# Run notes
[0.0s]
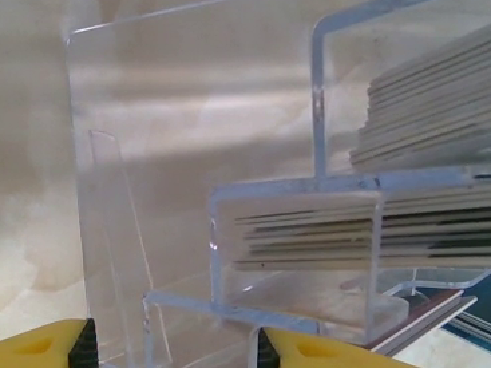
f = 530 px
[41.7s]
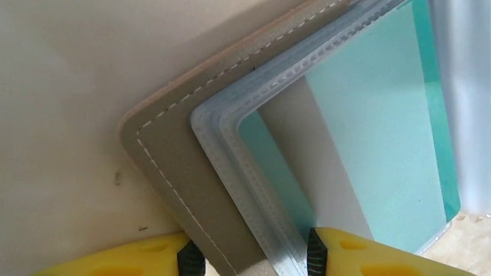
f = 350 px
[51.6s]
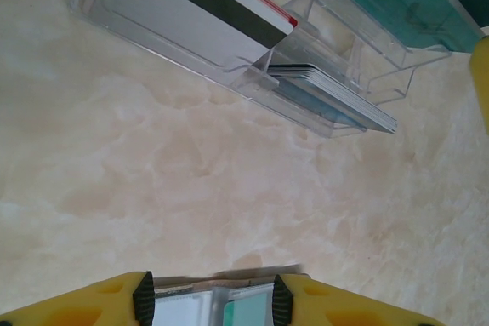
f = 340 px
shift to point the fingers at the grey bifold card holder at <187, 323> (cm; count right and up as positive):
(-2, -10)
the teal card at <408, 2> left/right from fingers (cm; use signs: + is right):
10
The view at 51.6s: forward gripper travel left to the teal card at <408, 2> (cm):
12
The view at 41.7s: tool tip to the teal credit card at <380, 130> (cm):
5
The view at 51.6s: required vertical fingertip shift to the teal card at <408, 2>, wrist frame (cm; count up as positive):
7
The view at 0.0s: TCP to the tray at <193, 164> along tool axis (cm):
6
